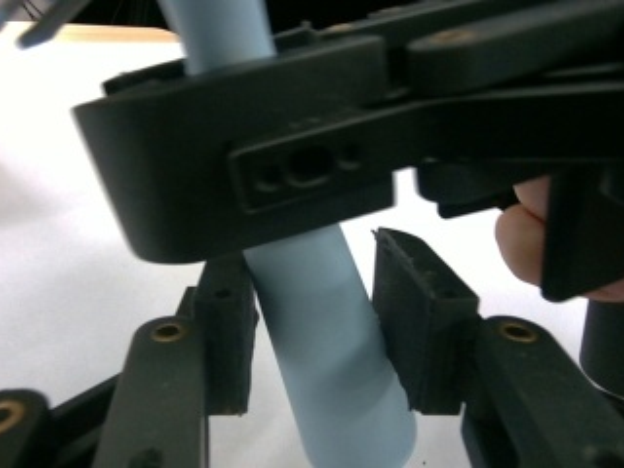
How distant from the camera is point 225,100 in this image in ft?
0.223

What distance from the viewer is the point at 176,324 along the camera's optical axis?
0.232 ft

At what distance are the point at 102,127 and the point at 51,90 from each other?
0.281m

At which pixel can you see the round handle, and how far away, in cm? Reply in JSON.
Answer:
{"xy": [320, 342], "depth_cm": 8.5}

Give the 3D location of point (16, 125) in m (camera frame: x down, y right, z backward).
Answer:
(-0.066, -0.180, -0.244)

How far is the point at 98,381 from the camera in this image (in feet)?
0.504

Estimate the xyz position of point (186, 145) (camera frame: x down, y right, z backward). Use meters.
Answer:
(-0.015, -0.021, -0.068)

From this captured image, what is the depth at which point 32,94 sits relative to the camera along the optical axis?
276 millimetres

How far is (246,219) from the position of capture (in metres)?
0.062

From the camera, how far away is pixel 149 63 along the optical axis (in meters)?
0.382

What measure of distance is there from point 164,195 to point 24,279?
0.471 feet

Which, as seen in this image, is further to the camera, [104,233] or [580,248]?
[104,233]

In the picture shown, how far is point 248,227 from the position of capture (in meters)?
0.062

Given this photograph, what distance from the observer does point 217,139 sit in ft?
0.227

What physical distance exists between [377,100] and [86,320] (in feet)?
0.506

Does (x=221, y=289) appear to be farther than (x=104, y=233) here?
No

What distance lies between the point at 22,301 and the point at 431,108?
17.3 centimetres

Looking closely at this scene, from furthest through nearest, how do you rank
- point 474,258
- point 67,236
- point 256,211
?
point 474,258
point 67,236
point 256,211
